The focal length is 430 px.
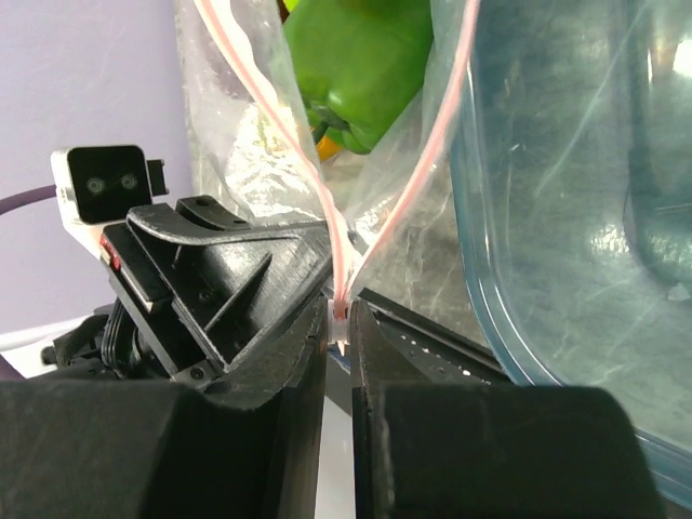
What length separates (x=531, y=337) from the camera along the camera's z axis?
25.2cm

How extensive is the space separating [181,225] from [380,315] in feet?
0.66

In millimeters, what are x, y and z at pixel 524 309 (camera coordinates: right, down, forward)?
(102, 31, 252)

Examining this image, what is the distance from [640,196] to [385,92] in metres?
0.13

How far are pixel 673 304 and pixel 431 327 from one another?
6.20 inches

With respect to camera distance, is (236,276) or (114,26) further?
(114,26)

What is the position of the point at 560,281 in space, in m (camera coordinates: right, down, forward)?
(0.113, 0.013, 0.231)

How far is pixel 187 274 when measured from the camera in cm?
20.5

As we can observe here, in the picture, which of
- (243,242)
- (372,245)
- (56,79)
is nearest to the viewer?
(372,245)

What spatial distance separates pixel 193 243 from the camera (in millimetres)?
190

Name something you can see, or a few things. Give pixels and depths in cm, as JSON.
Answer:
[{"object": "zipper", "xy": [342, 314], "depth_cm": 13.6}]

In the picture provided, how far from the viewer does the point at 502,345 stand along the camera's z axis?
0.18 metres

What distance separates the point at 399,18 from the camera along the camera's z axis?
0.712 feet

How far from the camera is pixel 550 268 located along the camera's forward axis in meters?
0.23

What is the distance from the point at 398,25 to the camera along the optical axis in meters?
0.22

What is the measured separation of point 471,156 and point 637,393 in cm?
15.5

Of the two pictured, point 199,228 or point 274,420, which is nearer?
point 274,420

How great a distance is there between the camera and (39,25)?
0.56m
